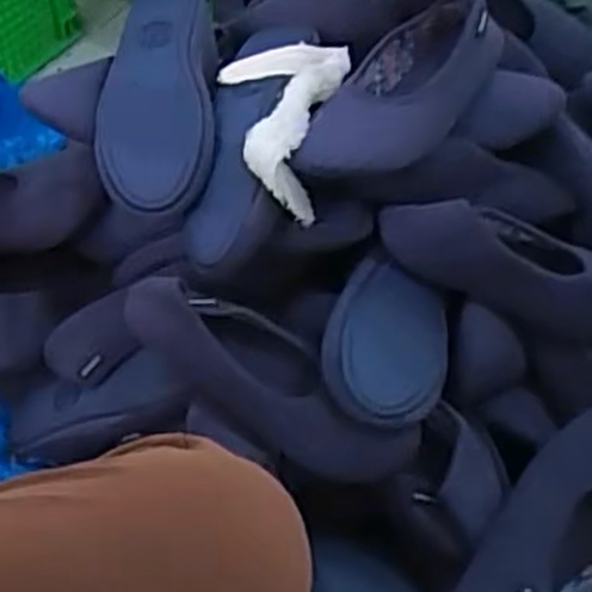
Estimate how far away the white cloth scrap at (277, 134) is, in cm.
76.0
